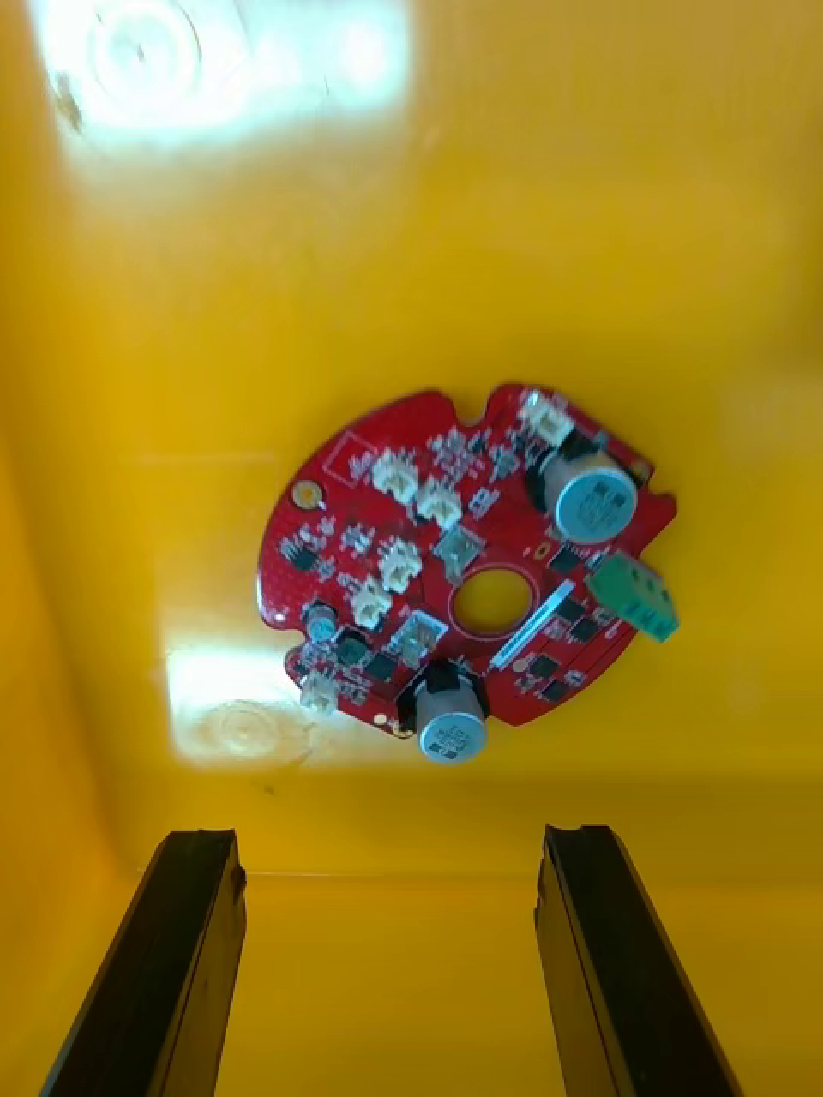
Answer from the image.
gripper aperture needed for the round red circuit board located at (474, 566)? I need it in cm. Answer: 10.0 centimetres
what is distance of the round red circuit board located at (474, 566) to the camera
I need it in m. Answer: 0.151 metres
